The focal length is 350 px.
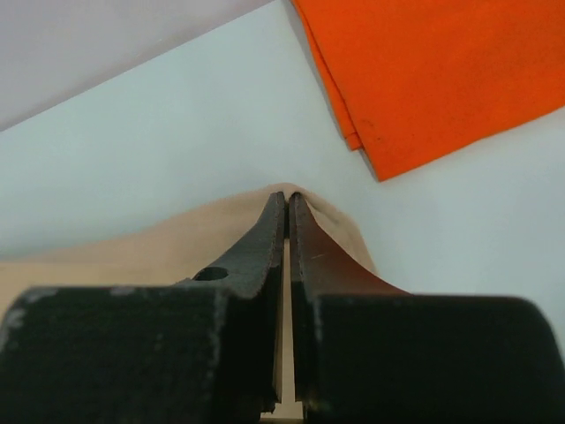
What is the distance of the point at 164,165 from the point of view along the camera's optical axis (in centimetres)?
24.9

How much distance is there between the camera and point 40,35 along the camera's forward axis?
0.268 metres

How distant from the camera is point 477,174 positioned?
0.223m

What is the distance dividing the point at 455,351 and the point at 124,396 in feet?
0.126

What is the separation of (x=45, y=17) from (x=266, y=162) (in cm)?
20.5

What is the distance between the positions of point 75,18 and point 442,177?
0.304 meters

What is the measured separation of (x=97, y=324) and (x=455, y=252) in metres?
0.224

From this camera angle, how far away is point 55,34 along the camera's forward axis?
0.888 ft

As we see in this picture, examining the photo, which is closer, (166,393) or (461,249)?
(166,393)

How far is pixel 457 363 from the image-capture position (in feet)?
0.125

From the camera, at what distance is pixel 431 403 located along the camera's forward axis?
0.123 feet

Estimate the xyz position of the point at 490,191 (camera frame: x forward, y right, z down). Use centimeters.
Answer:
(22.0, 13.7, -1.1)

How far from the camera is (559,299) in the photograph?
206 millimetres

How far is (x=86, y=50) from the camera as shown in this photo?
29.0 cm

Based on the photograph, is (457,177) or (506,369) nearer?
(506,369)

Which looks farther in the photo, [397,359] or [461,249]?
[461,249]

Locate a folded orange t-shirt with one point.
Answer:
[441, 71]

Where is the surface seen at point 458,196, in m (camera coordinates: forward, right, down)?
(0.223, 0.117, -0.008)
